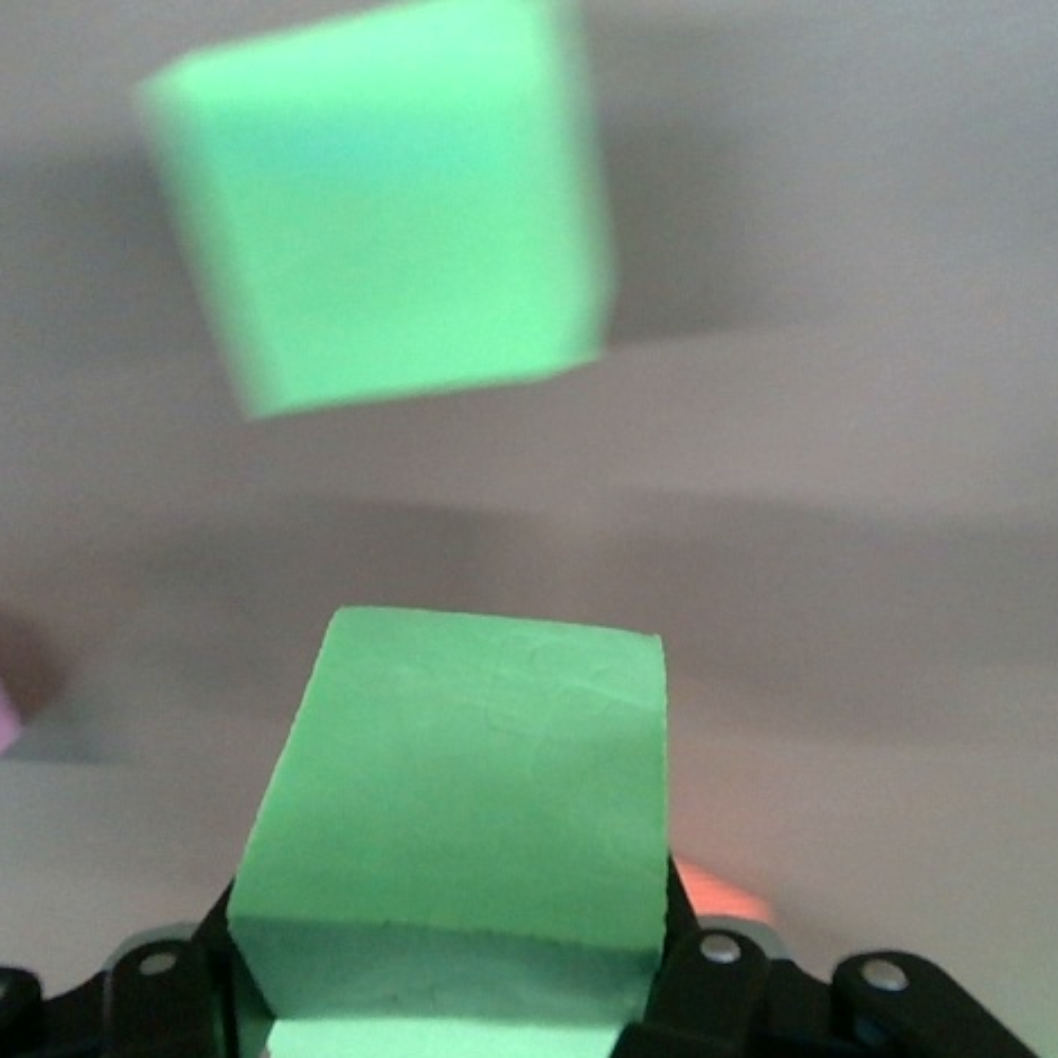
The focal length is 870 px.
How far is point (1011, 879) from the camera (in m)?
0.280
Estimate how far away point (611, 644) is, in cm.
14.6
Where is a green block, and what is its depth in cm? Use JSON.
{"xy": [383, 178], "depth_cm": 14.0}
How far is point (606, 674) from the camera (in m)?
0.141
